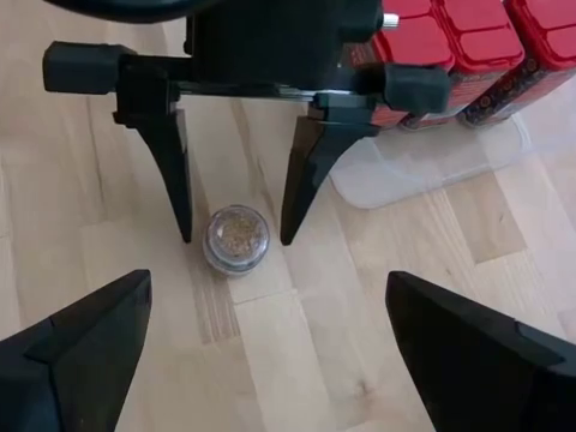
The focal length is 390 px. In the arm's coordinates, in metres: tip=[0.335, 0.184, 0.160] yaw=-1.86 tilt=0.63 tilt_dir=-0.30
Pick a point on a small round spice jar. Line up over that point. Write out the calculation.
Small round spice jar: at (237, 239)
Going straight down, the gripper lands at: (242, 308)
Gap right in the image ≈ -0.006 m
Gap up in the image ≈ 0.037 m
Image right, in the arm's axes = (cos(yaw), sin(yaw)) = (cos(-1.86), sin(-1.86)) = (-0.285, -0.958)
Image up, in the arm's axes = (-sin(yaw), cos(yaw)) = (0.958, -0.285)
Move = gap right * image right + gap up * image up = -0.006 * (-0.285, -0.958) + 0.037 * (0.958, -0.285) = (0.037, -0.005) m
Target = tip + move = (0.335, 0.184) + (0.037, -0.005) = (0.372, 0.179) m
Distance to move = sqrt(0.037^2 + (-0.005)^2) = 0.037 m
Lined up to begin with (within 0.02 m)? 0.037 >= 0.02, so no
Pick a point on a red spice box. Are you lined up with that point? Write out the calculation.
Red spice box: at (557, 34)
Going straight down, the gripper lands at: (242, 308)
Gap right in the image ≈ 0.202 m
Gap up in the image ≈ 0.172 m
Image right, in the arm's axes = (cos(yaw), sin(yaw)) = (cos(-1.86), sin(-1.86)) = (-0.285, -0.958)
Image up, in the arm's axes = (-sin(yaw), cos(yaw)) = (0.958, -0.285)
Move = gap right * image right + gap up * image up = 0.202 * (-0.285, -0.958) + 0.172 * (0.958, -0.285) = (0.107, -0.243) m
Target = tip + move = (0.335, 0.184) + (0.107, -0.243) = (0.442, -0.059) m
Distance to move = sqrt(0.107^2 + (-0.243)^2) = 0.266 m
Lined up (within 0.02 m)? 0.266 >= 0.02, so no
